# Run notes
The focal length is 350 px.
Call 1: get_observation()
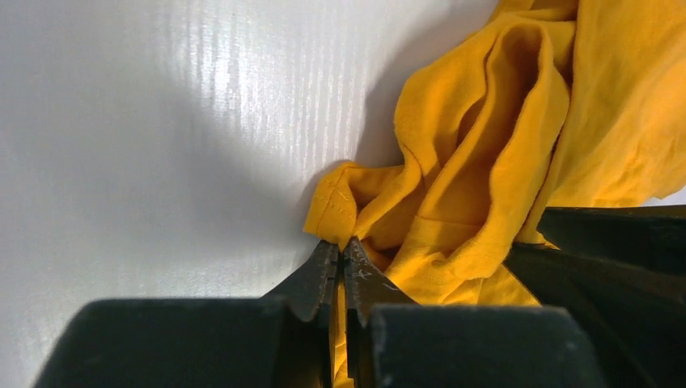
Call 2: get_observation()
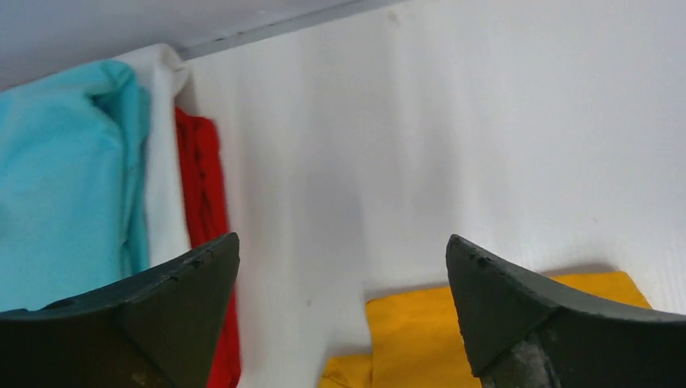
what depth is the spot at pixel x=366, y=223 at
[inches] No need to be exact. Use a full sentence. The spot at pixel x=366, y=223 is at a depth of 10 inches.
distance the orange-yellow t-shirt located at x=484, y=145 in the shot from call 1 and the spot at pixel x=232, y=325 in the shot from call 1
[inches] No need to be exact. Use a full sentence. The 3D distance between the orange-yellow t-shirt located at x=484, y=145 in the shot from call 1 and the spot at pixel x=232, y=325 in the shot from call 1 comes to 5 inches.
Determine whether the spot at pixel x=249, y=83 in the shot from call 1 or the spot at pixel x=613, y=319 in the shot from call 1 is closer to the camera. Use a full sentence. Checking the spot at pixel x=249, y=83 in the shot from call 1 against the spot at pixel x=613, y=319 in the shot from call 1, the one with less depth is the spot at pixel x=249, y=83 in the shot from call 1.
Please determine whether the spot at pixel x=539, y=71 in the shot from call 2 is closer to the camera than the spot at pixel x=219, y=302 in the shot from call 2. No
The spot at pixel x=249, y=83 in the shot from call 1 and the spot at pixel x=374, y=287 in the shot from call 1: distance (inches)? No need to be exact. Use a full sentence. The estimated distance from the spot at pixel x=374, y=287 in the shot from call 1 to the spot at pixel x=249, y=83 in the shot from call 1 is 3 inches.
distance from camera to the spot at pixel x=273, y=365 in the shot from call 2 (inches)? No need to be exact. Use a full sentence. The image puts the spot at pixel x=273, y=365 in the shot from call 2 at a depth of 10 inches.
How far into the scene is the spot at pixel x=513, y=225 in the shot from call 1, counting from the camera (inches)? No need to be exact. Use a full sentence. The depth at the spot at pixel x=513, y=225 in the shot from call 1 is 6 inches.
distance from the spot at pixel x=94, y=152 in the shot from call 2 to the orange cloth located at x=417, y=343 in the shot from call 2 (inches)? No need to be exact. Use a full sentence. Measured point to point, the spot at pixel x=94, y=152 in the shot from call 2 and the orange cloth located at x=417, y=343 in the shot from call 2 are 9 inches apart.
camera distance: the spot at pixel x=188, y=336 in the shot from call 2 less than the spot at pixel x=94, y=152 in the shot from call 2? Yes
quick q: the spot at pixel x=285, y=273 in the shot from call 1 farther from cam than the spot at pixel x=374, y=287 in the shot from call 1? Yes
